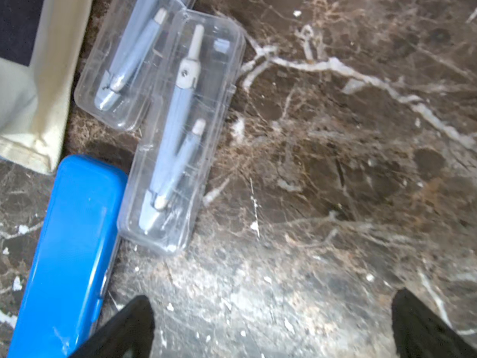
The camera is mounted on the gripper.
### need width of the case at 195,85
A grasp on the case at 195,85 requires a jaw opening of about 1.9 inches.

